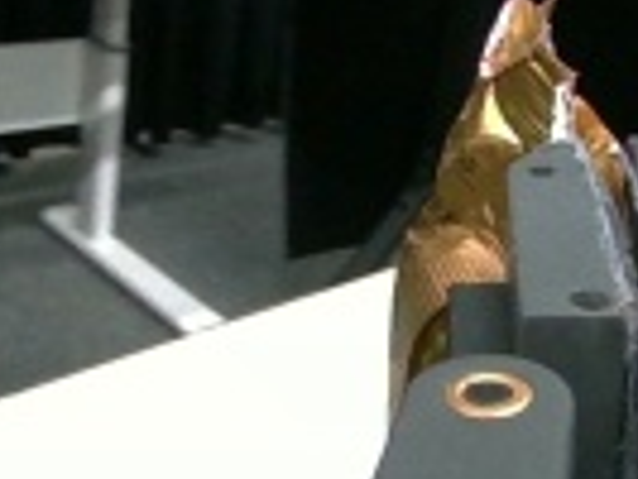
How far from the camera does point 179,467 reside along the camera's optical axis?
0.449m

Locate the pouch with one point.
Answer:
(510, 131)

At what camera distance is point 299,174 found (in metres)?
1.704

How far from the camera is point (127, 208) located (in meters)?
2.190

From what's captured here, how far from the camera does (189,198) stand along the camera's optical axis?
2273mm

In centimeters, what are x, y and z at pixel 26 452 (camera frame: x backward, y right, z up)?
(-45.4, -11.4, -8.5)

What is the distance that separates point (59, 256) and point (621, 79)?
1.069 m

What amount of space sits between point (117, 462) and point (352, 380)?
0.119 meters

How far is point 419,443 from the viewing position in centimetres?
6.6

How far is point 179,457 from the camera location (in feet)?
1.487

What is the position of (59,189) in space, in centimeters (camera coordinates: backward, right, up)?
(-226.3, -51.7, 10.8)

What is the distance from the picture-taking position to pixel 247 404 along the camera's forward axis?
492mm

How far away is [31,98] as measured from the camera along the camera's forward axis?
73.55 inches
